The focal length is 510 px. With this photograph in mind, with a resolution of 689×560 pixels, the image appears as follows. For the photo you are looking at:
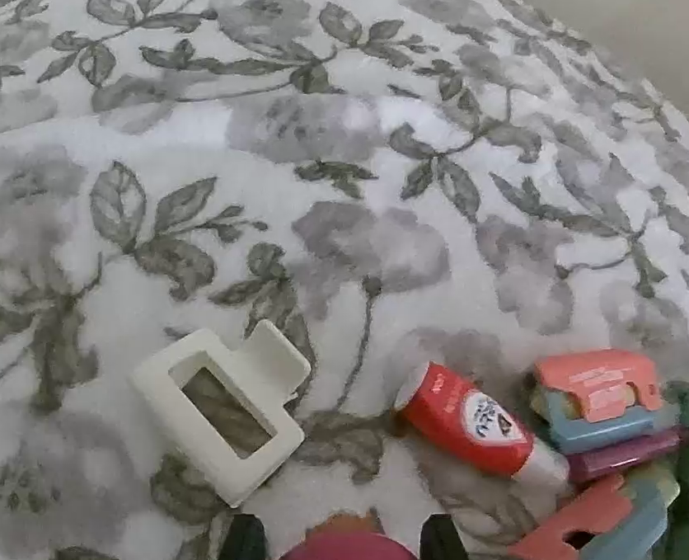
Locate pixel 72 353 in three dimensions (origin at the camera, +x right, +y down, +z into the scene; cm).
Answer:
(-10.3, 2.3, 17.1)

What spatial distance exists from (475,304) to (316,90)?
0.467 feet

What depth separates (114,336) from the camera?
178mm

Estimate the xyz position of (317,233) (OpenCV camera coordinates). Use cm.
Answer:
(-1.1, -2.0, 22.0)

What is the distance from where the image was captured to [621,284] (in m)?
0.26

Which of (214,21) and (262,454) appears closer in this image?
(262,454)

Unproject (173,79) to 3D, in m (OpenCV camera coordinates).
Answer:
(-0.089, -0.112, 0.249)

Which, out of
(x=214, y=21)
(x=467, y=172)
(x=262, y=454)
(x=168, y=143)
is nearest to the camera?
(x=262, y=454)

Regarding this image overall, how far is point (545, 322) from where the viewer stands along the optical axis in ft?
0.75

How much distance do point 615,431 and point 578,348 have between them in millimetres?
48

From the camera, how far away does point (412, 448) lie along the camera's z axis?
7.27 inches

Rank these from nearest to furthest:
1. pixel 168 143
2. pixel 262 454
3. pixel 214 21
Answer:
1. pixel 262 454
2. pixel 168 143
3. pixel 214 21

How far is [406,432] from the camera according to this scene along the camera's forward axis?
18.7 centimetres

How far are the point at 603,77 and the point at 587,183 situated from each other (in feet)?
0.54

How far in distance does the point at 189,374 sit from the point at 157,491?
43 millimetres

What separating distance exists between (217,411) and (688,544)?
0.732 feet

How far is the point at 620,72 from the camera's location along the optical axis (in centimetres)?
38.0

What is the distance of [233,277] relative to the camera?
201 millimetres

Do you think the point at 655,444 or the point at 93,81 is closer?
the point at 655,444

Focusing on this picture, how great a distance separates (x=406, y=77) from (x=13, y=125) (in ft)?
0.72

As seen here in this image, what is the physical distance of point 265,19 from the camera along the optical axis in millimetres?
291

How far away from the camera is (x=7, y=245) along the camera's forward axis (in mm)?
185

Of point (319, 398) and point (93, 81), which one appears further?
point (93, 81)
